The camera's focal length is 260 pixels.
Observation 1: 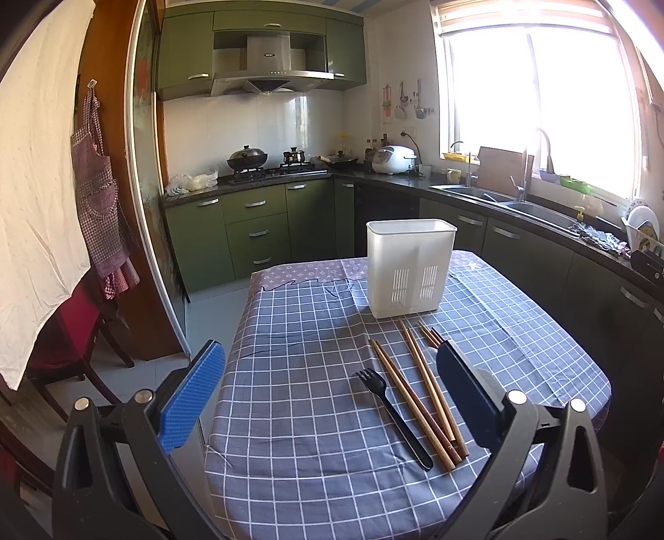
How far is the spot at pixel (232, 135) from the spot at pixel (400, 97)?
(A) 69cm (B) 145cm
B
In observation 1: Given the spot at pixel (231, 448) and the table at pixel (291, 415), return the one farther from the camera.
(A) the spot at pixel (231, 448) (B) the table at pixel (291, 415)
B
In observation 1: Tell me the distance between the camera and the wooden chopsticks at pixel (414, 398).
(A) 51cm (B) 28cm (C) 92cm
B
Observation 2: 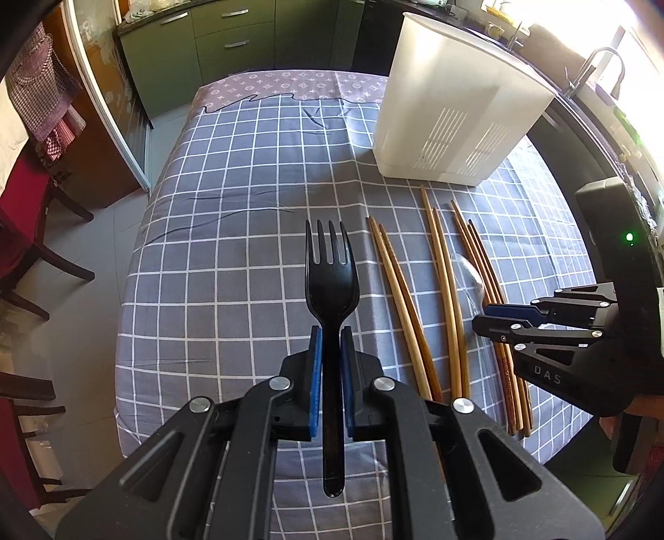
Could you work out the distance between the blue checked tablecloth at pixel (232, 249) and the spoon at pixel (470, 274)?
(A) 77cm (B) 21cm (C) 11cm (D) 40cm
B
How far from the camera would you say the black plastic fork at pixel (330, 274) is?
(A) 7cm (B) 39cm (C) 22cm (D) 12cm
D
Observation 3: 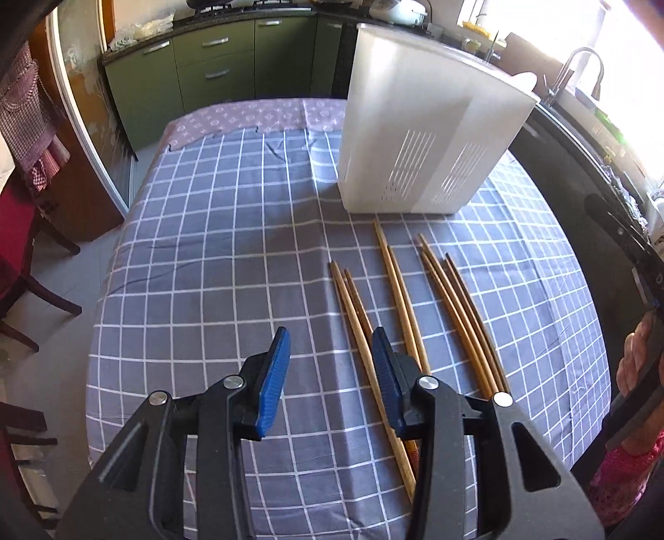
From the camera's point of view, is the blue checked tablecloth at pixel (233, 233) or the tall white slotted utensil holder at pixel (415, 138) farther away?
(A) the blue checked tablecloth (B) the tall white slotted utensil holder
A
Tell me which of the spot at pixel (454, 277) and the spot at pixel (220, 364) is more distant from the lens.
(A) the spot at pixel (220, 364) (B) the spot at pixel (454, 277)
B
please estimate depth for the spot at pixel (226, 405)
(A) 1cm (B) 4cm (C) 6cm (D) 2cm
C
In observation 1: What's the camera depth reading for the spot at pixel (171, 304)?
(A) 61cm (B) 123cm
B
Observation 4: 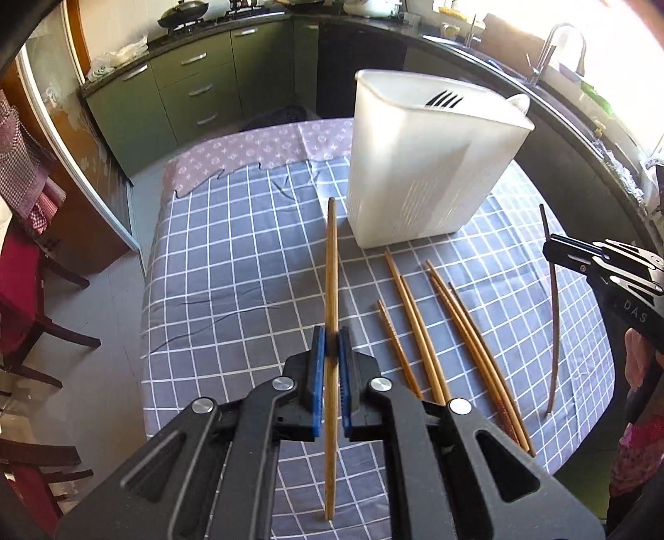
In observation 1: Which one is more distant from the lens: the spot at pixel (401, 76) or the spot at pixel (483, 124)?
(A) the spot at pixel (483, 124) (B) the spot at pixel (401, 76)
B
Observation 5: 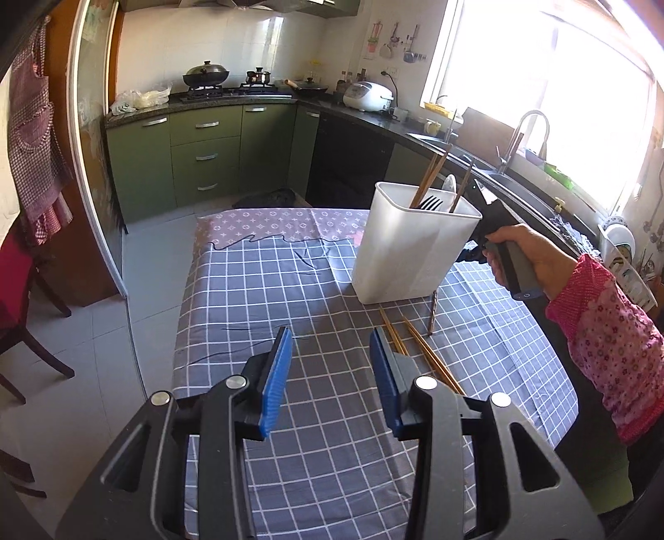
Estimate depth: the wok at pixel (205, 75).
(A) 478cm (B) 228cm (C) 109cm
C
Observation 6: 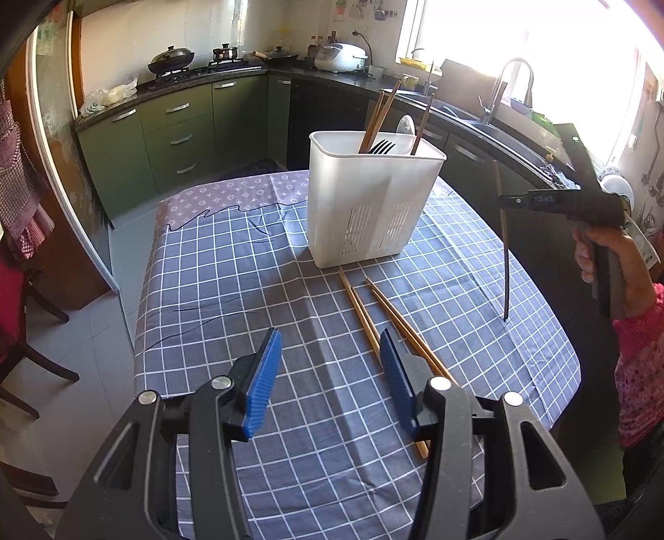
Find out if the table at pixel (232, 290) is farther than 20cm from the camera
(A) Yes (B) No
A
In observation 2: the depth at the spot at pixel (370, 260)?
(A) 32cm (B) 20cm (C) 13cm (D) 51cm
B
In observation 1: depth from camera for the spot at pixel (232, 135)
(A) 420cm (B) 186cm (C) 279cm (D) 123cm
B
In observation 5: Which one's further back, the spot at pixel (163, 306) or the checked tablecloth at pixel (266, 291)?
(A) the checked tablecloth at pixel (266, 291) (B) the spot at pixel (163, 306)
B
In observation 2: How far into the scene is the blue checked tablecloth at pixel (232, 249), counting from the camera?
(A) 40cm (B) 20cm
B
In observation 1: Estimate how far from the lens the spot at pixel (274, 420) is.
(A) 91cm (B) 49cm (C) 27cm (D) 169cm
C
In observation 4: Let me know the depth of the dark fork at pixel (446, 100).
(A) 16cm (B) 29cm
A
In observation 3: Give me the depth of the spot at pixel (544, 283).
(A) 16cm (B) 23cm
B
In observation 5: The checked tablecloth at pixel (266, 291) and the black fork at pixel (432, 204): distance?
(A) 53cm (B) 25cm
B
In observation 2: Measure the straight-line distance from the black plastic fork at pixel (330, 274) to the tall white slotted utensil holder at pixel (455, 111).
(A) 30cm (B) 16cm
B
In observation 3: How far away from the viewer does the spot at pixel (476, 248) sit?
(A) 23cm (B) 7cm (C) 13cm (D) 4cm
A
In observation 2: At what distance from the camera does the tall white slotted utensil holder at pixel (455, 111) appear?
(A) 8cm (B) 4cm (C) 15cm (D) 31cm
C
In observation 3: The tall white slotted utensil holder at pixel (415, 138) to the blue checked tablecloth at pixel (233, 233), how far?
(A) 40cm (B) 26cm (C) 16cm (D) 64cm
C
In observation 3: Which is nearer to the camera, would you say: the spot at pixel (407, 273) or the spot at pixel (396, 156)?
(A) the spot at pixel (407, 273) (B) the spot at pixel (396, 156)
B
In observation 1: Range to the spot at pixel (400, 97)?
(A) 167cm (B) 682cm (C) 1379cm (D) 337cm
A
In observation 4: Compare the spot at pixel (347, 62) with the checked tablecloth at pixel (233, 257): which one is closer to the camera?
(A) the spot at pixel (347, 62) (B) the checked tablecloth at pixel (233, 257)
B
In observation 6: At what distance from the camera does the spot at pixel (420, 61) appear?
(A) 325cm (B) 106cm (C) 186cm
B
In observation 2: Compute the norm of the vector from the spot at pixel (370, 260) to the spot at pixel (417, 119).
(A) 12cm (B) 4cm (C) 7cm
A
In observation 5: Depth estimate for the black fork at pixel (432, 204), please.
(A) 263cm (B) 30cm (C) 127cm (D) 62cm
B
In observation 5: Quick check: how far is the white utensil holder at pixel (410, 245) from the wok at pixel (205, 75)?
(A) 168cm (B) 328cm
A
